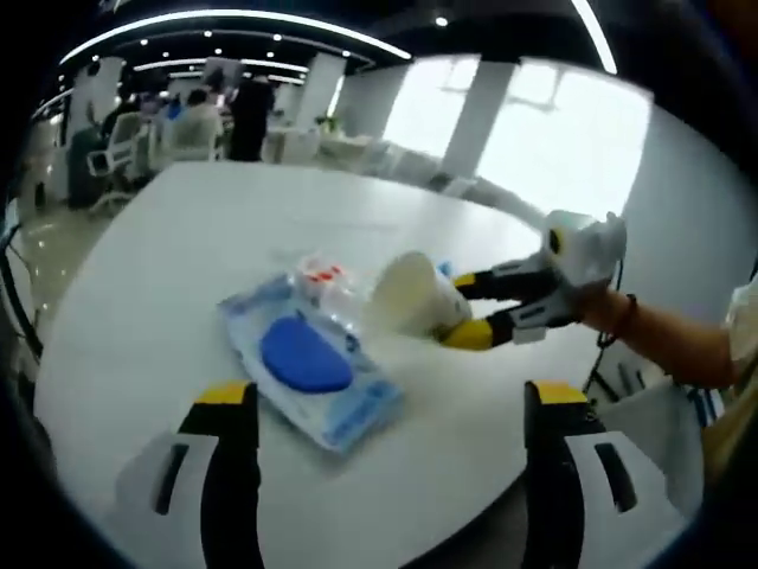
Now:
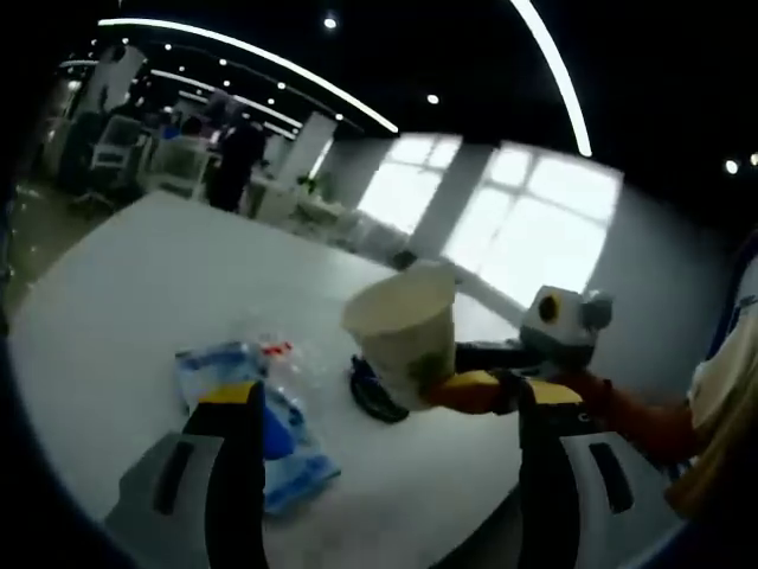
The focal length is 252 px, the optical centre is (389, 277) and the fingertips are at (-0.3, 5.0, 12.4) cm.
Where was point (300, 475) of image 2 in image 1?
[362, 405]
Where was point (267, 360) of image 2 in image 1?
[316, 289]
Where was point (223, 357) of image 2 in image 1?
[270, 295]
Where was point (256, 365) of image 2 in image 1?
[305, 297]
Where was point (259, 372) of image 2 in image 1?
[310, 303]
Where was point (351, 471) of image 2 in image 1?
[417, 391]
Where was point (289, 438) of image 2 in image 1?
[347, 366]
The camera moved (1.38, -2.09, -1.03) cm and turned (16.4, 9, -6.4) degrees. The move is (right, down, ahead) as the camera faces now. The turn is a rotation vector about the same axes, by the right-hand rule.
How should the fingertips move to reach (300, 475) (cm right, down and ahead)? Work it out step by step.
Match in image 1: (362, 405)
Lens distortion: too large to triangulate
Depth ≈ 16.5 cm
Right of the camera ≈ -8.1 cm
Down from the camera ≈ 18.0 cm
Offset = (right, down, depth) - fingertips = (-8.1, 18.0, 16.5) - (-0.3, 5.0, 12.4) = (-7.8, 13.0, 4.1) cm
Would the fingertips close on that exact spot? no
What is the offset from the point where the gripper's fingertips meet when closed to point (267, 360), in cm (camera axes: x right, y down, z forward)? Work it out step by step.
Match in image 1: (316, 289)
Lens distortion: too large to triangulate
Depth ≈ 27.4 cm
Right of the camera ≈ -15.1 cm
Down from the camera ≈ 10.3 cm
Offset = (right, down, depth) - fingertips = (-15.1, 10.3, 27.4) - (-0.3, 5.0, 12.4) = (-14.8, 5.3, 15.0) cm
Would the fingertips close on that exact spot? no
